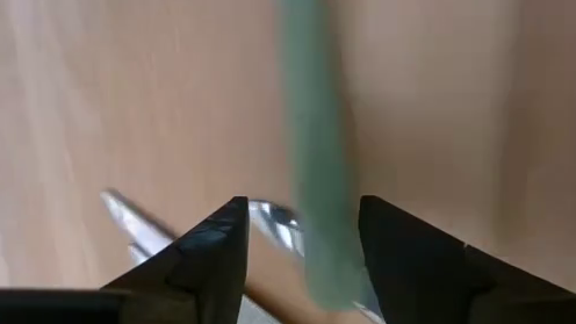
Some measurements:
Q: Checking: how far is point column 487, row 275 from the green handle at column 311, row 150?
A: 64 mm
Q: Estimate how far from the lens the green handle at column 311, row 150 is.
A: 118 mm
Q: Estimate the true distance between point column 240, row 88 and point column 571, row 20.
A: 88 mm
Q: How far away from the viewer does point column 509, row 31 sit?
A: 92 mm
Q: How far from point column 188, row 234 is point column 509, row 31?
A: 89 mm
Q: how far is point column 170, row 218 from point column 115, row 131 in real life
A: 42 mm
